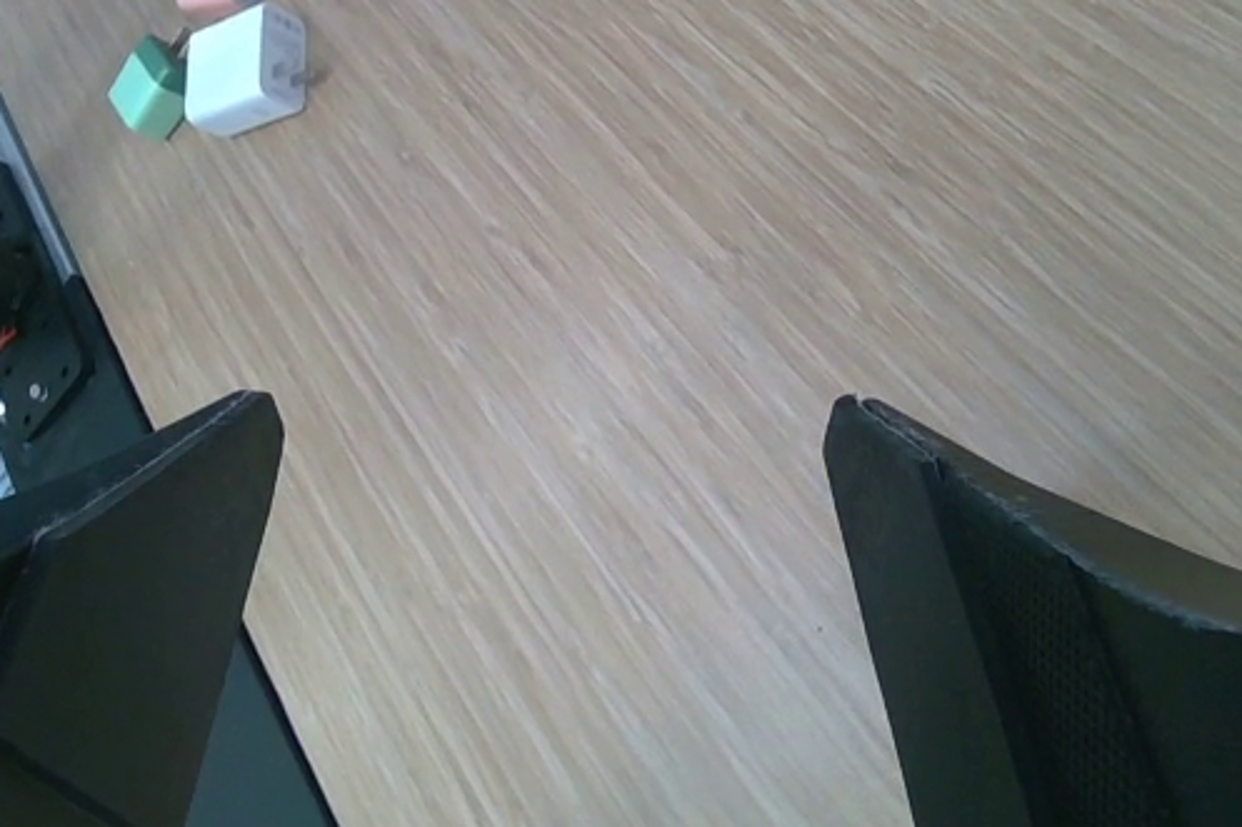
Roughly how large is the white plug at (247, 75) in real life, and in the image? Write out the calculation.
Real size ≈ 6.1 cm
Edge pixels: (247, 11), (247, 131)
Size in pixels = 131 - 11 = 120 px
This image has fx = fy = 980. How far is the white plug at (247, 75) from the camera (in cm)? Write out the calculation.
Depth = focal length · real size / size in pixels = 980 · 6.1 / 120 = 49.8 cm
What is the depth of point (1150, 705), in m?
0.070
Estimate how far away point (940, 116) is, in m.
0.338
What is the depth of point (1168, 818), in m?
0.068
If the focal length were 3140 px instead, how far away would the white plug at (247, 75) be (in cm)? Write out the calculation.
Depth = focal length · real size / size in pixels = 3140 · 6.1 / 120 = 159.6 cm
